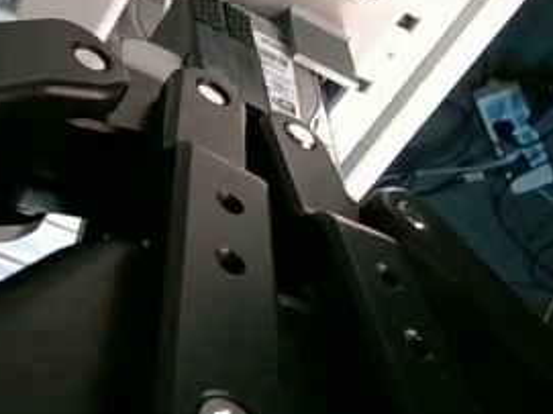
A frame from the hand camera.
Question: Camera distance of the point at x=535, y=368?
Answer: The distance from the camera to the point at x=535, y=368 is 105 mm.

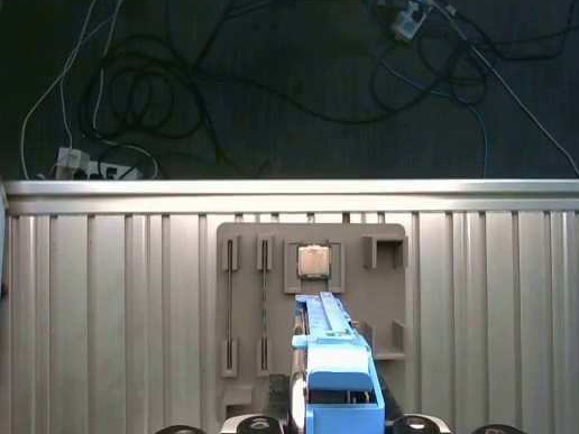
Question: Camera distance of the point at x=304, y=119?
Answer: The distance from the camera to the point at x=304, y=119 is 1304 mm.

